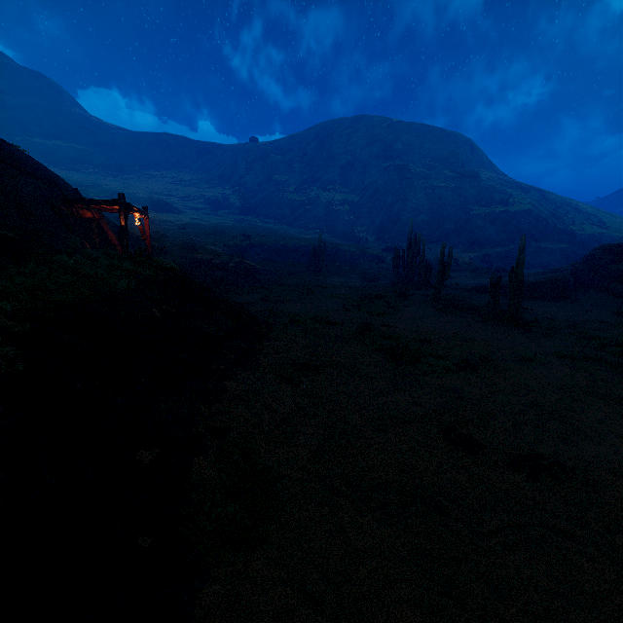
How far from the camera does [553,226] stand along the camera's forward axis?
5066 cm

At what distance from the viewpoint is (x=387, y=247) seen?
44.5m

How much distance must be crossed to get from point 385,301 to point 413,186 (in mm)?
56052

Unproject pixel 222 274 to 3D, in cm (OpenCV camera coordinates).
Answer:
(-618, -253, 2162)

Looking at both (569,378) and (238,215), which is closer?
(569,378)

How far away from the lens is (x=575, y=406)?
22.2ft

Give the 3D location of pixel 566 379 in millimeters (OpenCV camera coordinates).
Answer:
(6691, 1778, 8188)

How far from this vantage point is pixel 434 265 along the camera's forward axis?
39.3m

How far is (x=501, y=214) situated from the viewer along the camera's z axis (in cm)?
5247

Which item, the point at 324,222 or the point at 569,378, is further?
the point at 324,222

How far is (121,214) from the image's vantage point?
43.1 feet

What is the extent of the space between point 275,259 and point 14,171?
1016 inches

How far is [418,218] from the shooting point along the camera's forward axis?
57875mm

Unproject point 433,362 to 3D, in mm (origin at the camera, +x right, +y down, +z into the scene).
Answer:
(3487, 1459, 8891)

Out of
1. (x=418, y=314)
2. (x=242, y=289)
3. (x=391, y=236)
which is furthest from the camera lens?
(x=391, y=236)

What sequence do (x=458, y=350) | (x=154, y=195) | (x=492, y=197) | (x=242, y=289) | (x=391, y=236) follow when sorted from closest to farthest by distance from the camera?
(x=458, y=350)
(x=242, y=289)
(x=391, y=236)
(x=492, y=197)
(x=154, y=195)

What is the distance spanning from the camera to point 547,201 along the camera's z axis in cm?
6588

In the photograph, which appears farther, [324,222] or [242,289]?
[324,222]

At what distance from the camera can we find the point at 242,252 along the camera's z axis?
33.9 m

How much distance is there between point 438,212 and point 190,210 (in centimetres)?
5258

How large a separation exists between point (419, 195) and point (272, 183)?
37246mm

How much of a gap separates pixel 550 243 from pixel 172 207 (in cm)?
6558

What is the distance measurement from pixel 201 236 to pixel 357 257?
19547 millimetres
